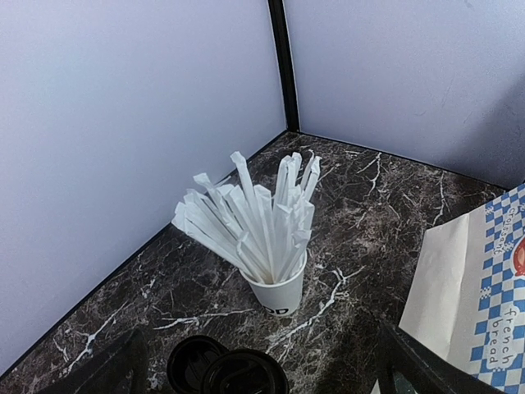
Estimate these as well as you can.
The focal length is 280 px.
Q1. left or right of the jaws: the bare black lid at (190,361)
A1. To bring the tool in line with the bare black lid at (190,361), nudge it left.

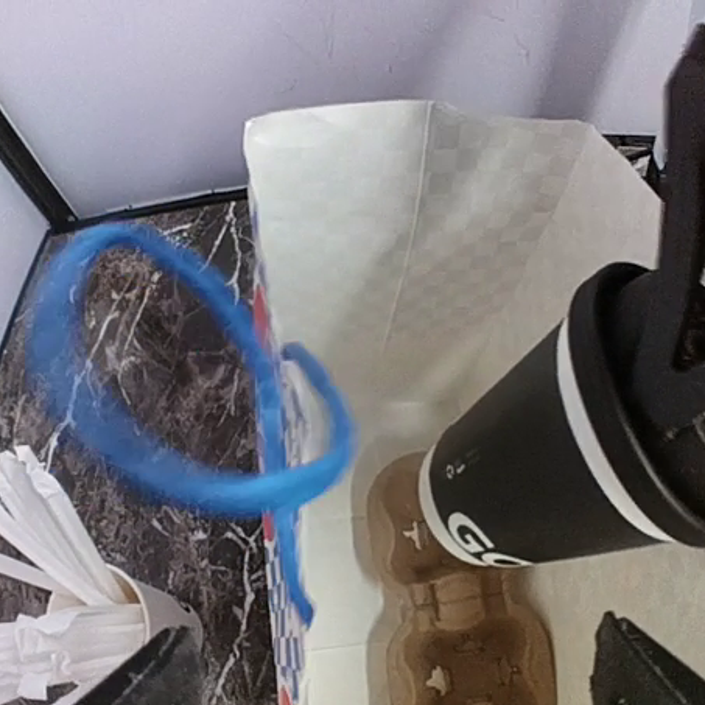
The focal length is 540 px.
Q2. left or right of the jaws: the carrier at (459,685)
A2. To bring the tool in line with the carrier at (459,685), nudge it right.

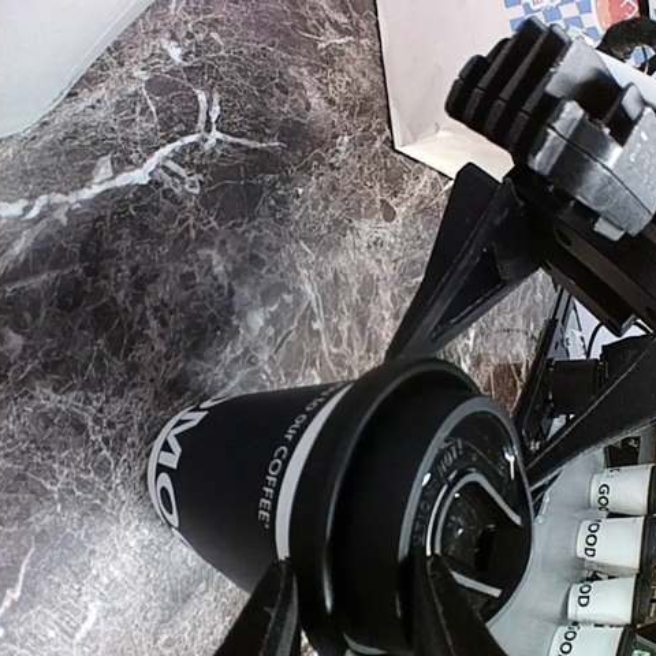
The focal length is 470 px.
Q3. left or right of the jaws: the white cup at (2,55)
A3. To bring the tool in line with the white cup at (2,55), nudge it left.

